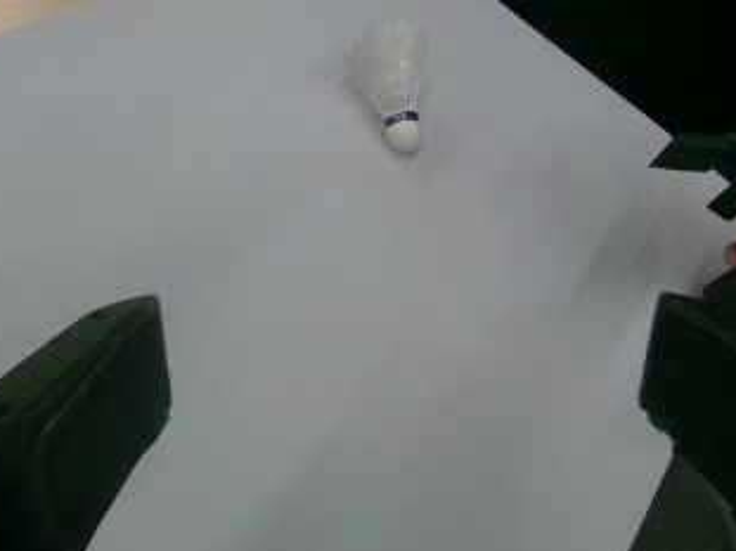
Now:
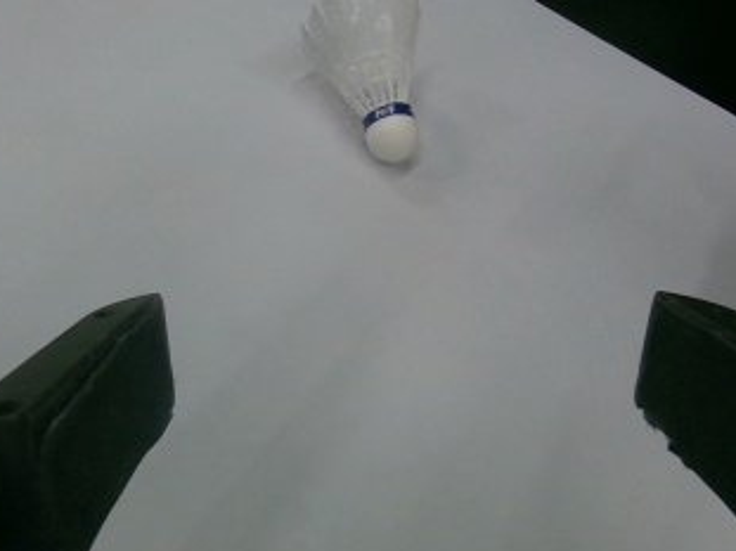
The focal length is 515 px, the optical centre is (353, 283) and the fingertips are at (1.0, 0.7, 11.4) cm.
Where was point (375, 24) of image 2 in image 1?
[396, 58]
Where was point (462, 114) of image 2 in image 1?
[454, 115]
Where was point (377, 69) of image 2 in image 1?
[396, 87]
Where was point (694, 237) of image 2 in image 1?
[602, 216]
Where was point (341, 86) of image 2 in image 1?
[371, 95]
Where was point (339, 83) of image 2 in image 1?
[369, 92]
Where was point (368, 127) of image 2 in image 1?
[387, 126]
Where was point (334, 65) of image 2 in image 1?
[367, 79]
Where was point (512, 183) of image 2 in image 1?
[483, 169]
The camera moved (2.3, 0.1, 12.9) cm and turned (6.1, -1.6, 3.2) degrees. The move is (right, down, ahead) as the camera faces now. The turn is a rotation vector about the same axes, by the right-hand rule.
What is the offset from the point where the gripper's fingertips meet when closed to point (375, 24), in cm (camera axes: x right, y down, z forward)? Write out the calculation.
Match in image 1: (396, 58)
Lens distortion: small
Corrected for the turn = (396, 58) rotated by (-6.1, 1.6, -3.2) degrees = (398, 118)
Parallax in y = 118 − 24 = 94 px
Pixels from centre = 118 − 283 = -165 px
Depth = (focal length × move down − pixels from centre × move ahead) ÷ parallax = (515 × 0.1 − (-165) × 12.9) ÷ 94 = (51.5 − (-2128.5)) ÷ 94 = 2180 ÷ 94 = 23.2 cm
Right of the camera = (x − centre x) × depth ÷ focal length = (375 − 353) × 23.2 ÷ 515 = 1.0 cm
Down from the camera = (y − centre y) × depth ÷ focal length = (24 − 283) × 23.2 ÷ 515 = -11.7 cm
From the fingertips = (right, down, depth) − fingertips = (1.0, -11.7, 23.2) − (1.0, 0.7, 11.4) = (0.0, -12.4, 11.8) cm
Between the fingers? no
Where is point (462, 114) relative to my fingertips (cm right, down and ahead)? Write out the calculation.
Match in image 1: (454, 115)
Lens distortion: small
Corrected for the turn = (454, 115) rotated by (-6.1, 1.6, -3.2) degrees = (458, 167)
Parallax in y = 167 − 114 = 53 px
Pixels from centre = 167 − 283 = -116 px
Depth = (focal length × move down − pixels from centre × move ahead) ÷ parallax = (515 × 0.1 − (-116) × 12.9) ÷ 53 = (51.5 − (-1496.4)) ÷ 53 = 1547.9 ÷ 53 = 29.2 cm
Right of the camera = (x − centre x) × depth ÷ focal length = (462 − 353) × 29.2 ÷ 515 = 6.2 cm
Down from the camera = (y − centre y) × depth ÷ focal length = (114 − 283) × 29.2 ÷ 515 = -9.6 cm
From the fingertips = (right, down, depth) − fingertips = (6.2, -9.6, 29.2) − (1.0, 0.7, 11.4) = (5.2, -10.3, 17.8) cm
Between the fingers? no
